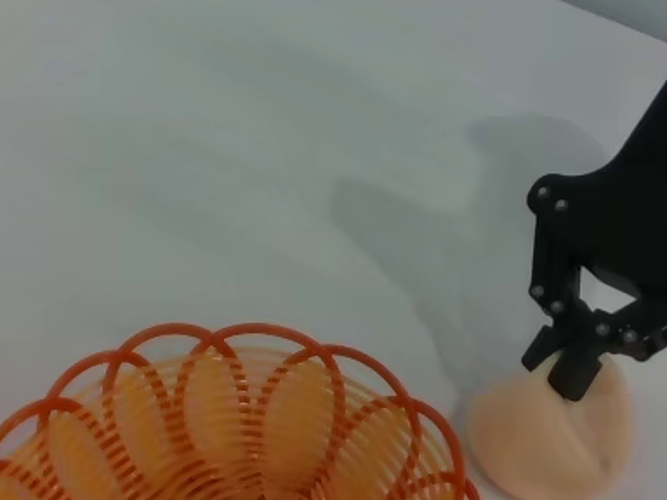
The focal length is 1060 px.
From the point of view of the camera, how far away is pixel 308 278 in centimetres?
47.6

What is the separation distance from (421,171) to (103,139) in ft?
0.58

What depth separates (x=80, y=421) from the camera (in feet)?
1.04

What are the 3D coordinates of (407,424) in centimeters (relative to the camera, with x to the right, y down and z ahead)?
(2.4, 5.8, 35.9)

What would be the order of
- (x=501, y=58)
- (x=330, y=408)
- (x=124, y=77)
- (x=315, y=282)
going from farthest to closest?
(x=501, y=58), (x=124, y=77), (x=315, y=282), (x=330, y=408)

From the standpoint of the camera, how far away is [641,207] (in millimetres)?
378

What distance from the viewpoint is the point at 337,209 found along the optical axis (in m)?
0.53

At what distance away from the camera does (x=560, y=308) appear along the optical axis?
395 mm

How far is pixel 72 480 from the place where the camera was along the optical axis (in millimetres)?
318

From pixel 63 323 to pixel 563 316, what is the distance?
0.19 m

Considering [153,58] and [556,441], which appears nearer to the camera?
[556,441]

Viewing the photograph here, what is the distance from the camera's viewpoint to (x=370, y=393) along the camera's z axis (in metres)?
0.36

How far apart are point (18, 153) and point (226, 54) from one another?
0.18m

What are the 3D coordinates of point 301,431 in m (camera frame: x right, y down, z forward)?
(-0.011, 0.061, 0.361)

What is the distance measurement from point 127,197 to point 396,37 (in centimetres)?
29.4

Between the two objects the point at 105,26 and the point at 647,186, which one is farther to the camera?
the point at 105,26

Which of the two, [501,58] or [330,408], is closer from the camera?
[330,408]

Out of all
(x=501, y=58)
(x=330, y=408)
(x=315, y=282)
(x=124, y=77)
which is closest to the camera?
(x=330, y=408)

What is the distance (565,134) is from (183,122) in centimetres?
25.5

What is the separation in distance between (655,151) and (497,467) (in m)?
0.13

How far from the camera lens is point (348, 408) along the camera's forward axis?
1.196ft

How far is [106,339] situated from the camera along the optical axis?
40.6 centimetres

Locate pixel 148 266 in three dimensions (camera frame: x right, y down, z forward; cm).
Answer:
(-7.9, 0.7, 44.7)
